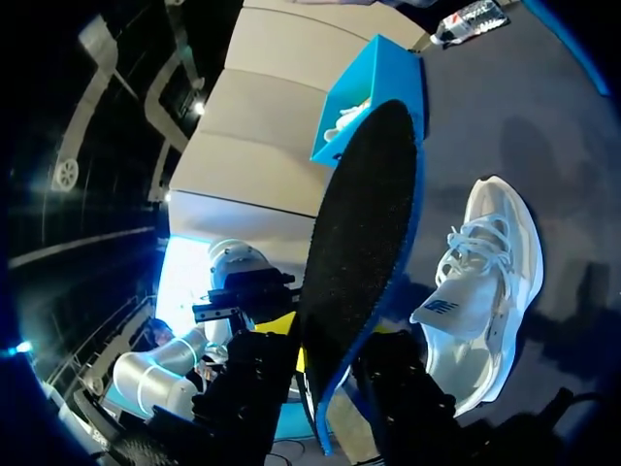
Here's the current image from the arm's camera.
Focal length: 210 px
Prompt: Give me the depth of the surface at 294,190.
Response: The camera is 181.4 centimeters from the surface at 294,190.

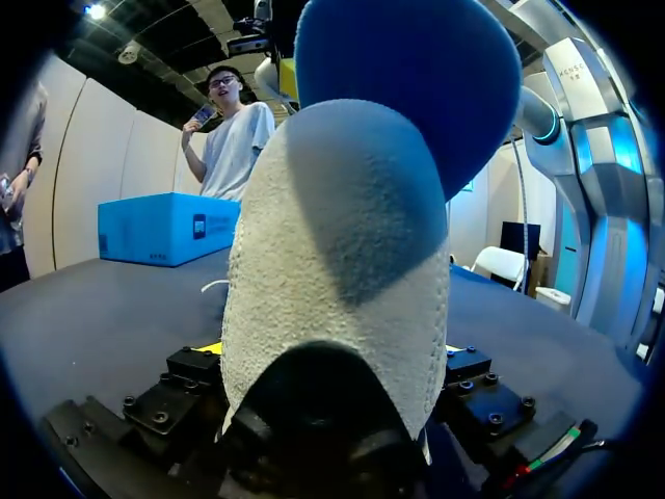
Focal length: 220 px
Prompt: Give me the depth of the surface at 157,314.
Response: The camera is 16.7 centimeters from the surface at 157,314.

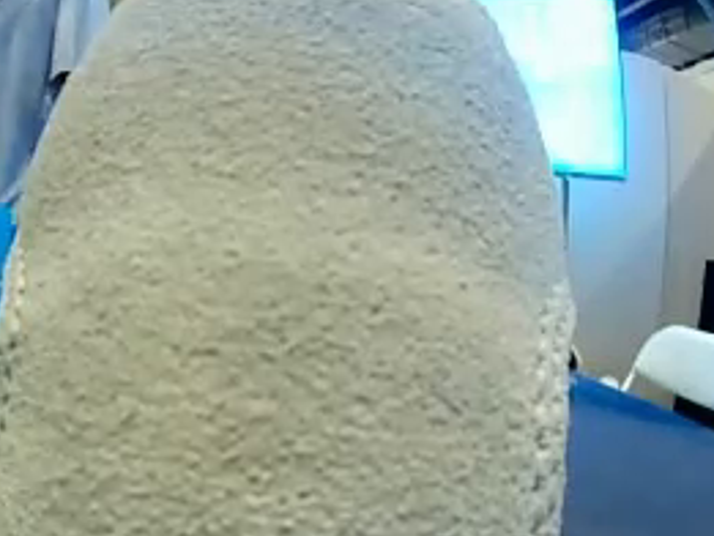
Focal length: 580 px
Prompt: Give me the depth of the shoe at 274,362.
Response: The camera is 4.5 centimeters from the shoe at 274,362.

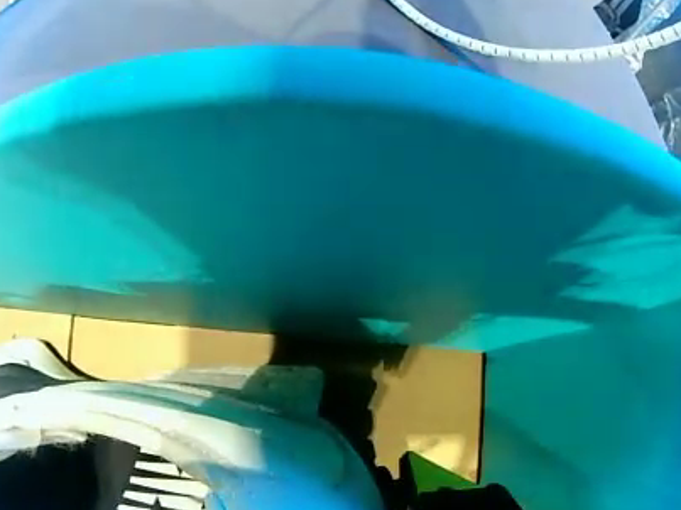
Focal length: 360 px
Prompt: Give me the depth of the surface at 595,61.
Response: The camera is 26.5 centimeters from the surface at 595,61.

